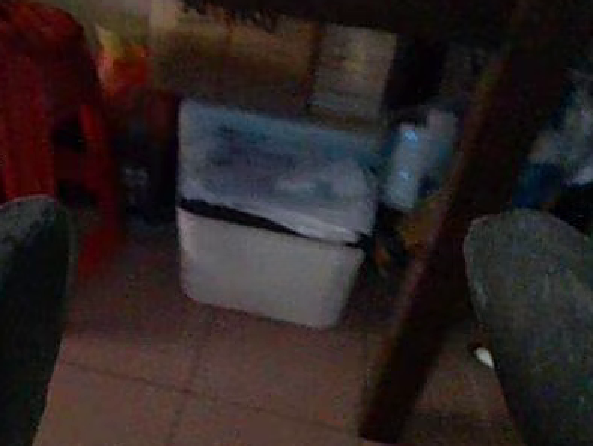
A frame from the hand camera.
From where the camera stands, is the spot at <17, 333> or the spot at <566, 76> closer? Return JSON.
Answer:
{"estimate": "spot at <17, 333>"}
depth from camera for the spot at <495, 356>
(in centimetres) Return JSON.
Answer:
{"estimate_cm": 9.6}
For this image, is the spot at <327, 404> less than 200 cm away from the camera? Return JSON.
Answer:
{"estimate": true}
Roughly how far is the spot at <327, 404> from the spot at <79, 67> in the actual scene in centimetres? Return JSON.
Answer:
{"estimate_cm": 63.3}
Length of the straight line joining the spot at <17, 333> and the spot at <560, 418> in centimetres? Return JSON.
Answer:
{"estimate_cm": 6.7}
Quick one: depth of the spot at <30, 14> in centimetres? Return JSON.
Answer:
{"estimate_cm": 88.7}
